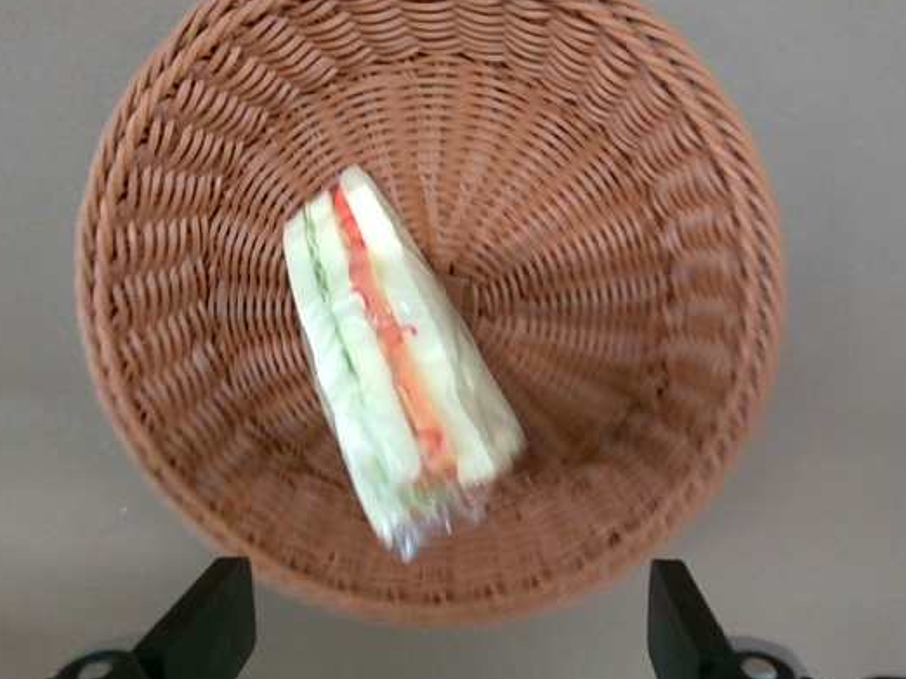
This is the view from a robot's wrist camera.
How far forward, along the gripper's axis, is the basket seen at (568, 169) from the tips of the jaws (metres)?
roughly 0.160m

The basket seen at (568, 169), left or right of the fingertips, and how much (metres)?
right 0.041m

